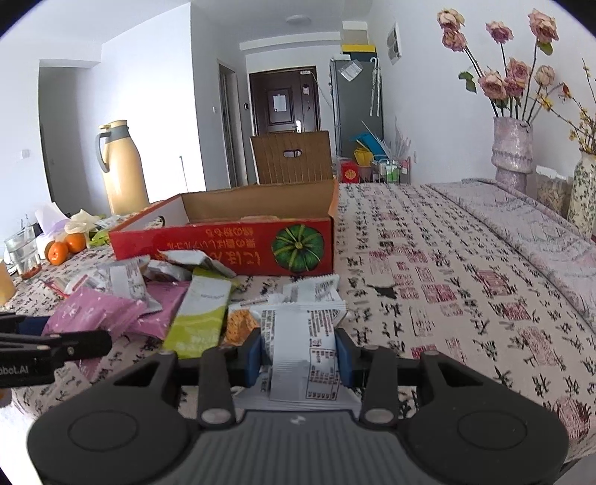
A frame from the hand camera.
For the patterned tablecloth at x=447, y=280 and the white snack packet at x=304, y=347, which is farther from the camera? The patterned tablecloth.
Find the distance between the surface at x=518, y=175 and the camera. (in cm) 55.2 cm.
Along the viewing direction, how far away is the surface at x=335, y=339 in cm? 12.0 cm.
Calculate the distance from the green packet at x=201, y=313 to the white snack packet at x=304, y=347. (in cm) 14.2 cm.
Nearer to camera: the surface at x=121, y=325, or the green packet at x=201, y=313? The surface at x=121, y=325.
